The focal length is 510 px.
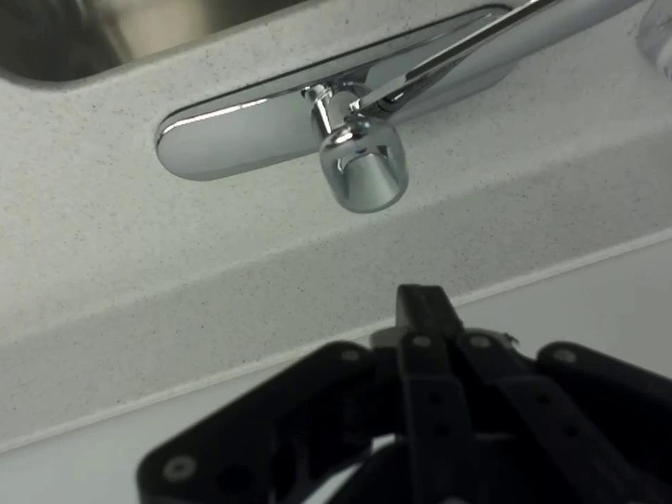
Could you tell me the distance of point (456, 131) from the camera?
40.2 cm

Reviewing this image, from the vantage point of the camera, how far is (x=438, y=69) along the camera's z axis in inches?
9.76

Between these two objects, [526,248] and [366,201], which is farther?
[526,248]

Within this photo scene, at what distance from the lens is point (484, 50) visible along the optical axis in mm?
226

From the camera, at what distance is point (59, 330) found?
45.9cm

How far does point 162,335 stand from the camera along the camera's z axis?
0.434 meters

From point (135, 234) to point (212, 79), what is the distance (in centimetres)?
15.1

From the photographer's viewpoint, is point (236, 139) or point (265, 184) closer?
point (236, 139)

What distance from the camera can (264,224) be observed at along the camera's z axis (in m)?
0.430

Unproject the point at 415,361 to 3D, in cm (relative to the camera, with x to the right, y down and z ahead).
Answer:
(1.8, 2.5, 11.9)

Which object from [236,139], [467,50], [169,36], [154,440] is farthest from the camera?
[154,440]

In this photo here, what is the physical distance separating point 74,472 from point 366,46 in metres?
0.375

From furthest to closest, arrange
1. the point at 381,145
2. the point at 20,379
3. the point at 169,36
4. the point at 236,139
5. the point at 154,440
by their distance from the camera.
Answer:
the point at 20,379, the point at 154,440, the point at 236,139, the point at 169,36, the point at 381,145

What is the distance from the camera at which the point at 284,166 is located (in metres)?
0.386

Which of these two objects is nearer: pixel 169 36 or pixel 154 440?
pixel 169 36

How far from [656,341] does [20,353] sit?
0.511 m

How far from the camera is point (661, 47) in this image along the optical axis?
0.366 metres

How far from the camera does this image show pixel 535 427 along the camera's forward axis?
91mm

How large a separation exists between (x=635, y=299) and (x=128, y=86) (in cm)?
37.4

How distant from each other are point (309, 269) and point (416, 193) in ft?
0.371

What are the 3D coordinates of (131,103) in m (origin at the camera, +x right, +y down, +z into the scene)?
(-0.126, -0.092, 0.315)

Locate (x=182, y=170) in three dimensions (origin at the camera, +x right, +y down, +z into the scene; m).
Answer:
(-0.106, -0.056, 0.353)
